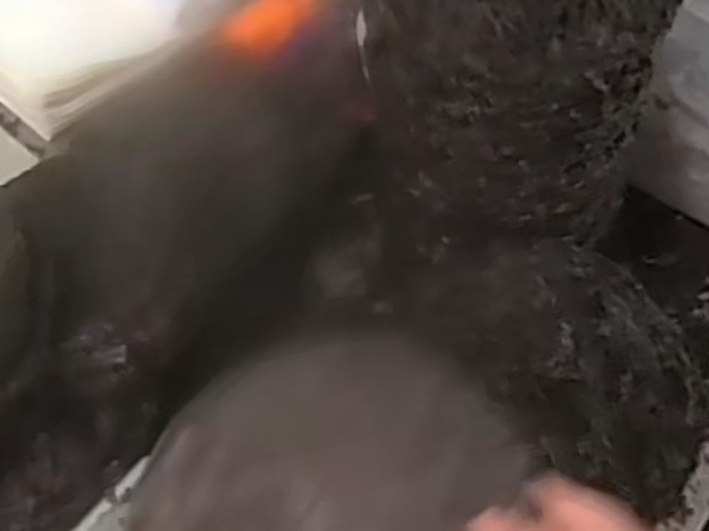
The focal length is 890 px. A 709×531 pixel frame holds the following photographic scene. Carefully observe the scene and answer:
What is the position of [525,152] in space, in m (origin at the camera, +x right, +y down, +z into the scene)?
(0.115, -0.077, 0.602)

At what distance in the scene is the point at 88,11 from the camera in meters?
1.044

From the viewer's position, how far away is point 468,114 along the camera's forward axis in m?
0.567

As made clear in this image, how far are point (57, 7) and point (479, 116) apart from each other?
691 millimetres

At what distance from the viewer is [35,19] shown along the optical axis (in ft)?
3.432

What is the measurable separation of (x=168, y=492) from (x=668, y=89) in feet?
1.584

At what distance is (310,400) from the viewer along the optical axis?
44.3 cm

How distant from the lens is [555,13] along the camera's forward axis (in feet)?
1.794

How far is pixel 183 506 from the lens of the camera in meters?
0.444

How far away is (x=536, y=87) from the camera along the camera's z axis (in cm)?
56.2

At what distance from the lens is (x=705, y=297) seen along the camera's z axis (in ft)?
2.775

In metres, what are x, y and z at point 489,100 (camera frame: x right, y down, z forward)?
(0.084, -0.104, 0.556)

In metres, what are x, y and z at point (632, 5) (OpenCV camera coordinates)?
(0.169, -0.160, 0.541)

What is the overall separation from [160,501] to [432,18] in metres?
0.332

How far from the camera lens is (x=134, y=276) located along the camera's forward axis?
2.095ft
